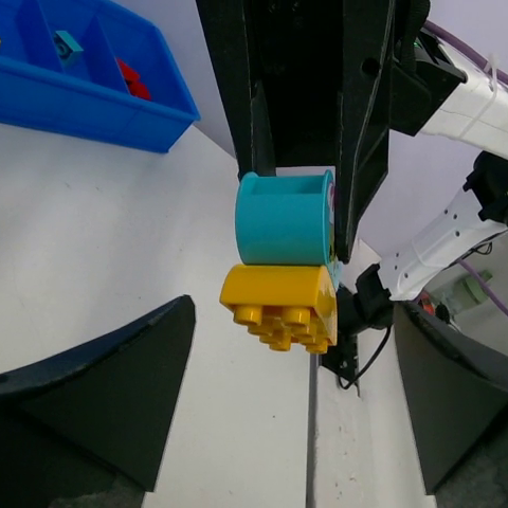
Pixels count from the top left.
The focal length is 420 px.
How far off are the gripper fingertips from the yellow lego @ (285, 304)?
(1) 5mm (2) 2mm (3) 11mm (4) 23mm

(4) 23mm

